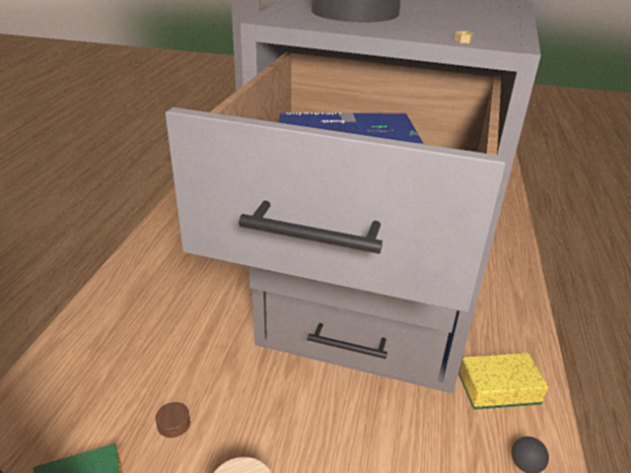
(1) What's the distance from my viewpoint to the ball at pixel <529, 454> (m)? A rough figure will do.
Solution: 0.69
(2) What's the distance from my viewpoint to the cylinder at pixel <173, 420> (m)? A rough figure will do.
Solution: 0.74
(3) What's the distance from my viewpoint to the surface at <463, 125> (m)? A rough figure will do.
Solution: 0.67
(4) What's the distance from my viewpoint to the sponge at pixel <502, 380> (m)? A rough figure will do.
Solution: 0.80
